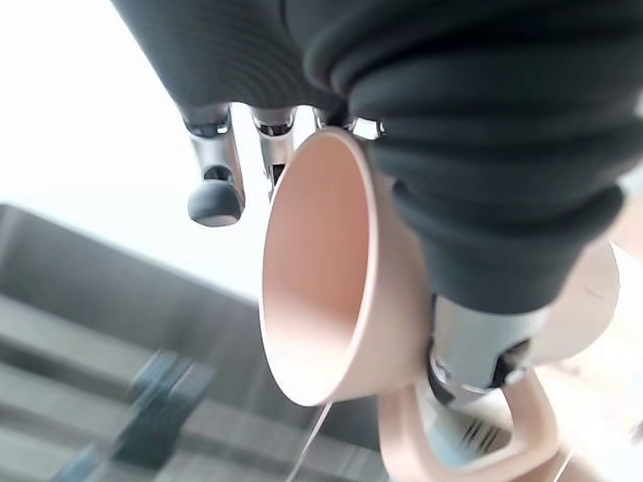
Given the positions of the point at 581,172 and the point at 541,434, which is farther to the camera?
the point at 541,434

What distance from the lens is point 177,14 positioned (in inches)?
2.52

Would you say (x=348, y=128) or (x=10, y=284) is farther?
(x=10, y=284)

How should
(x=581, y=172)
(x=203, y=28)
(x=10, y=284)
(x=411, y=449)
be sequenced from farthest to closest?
(x=10, y=284)
(x=411, y=449)
(x=203, y=28)
(x=581, y=172)

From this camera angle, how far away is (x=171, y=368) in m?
0.226

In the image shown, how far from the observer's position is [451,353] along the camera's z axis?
7.6 centimetres

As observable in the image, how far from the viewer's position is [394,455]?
0.321 feet

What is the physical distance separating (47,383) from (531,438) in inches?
14.35

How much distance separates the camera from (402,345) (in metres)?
0.088

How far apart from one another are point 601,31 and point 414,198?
32 mm

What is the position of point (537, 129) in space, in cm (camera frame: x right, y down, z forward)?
(2.8, -1.4, 4.2)

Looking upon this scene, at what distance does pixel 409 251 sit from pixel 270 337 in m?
0.090

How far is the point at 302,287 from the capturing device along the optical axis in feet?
0.521

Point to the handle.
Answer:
[480,451]

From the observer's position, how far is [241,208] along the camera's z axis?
0.472 feet

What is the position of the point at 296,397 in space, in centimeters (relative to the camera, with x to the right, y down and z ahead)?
(-0.9, 5.4, 10.9)

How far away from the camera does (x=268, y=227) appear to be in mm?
155

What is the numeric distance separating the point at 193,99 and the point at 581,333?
0.474 ft
